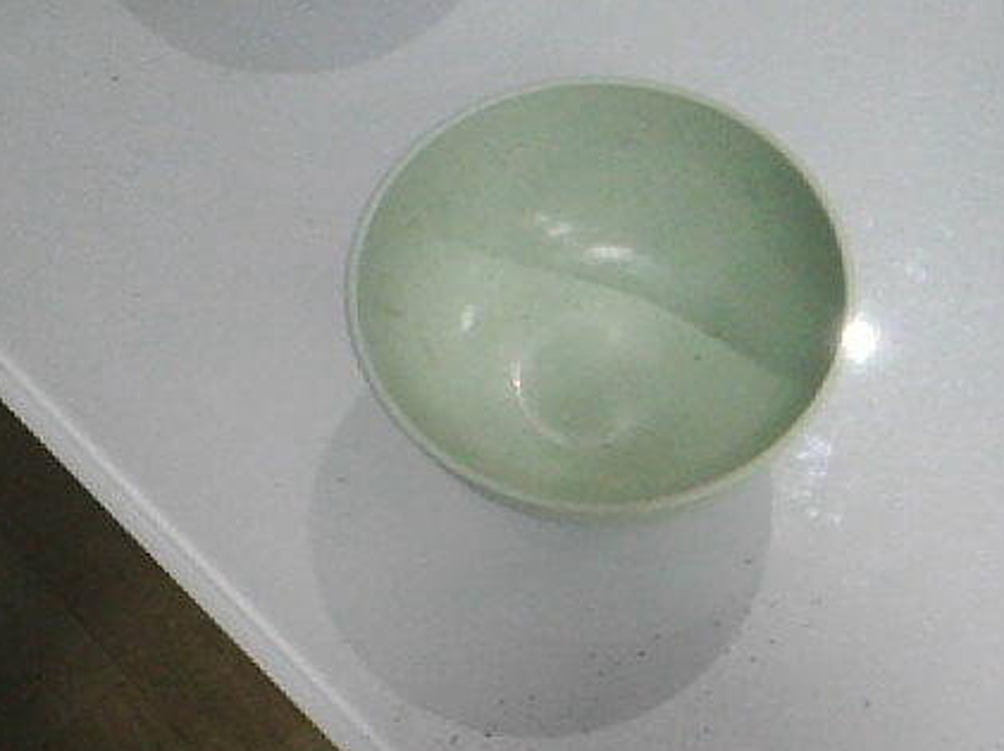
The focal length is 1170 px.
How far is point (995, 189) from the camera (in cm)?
40.2
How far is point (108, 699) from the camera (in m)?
1.075
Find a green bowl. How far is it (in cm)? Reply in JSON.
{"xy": [597, 289], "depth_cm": 35.7}
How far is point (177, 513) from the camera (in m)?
0.344
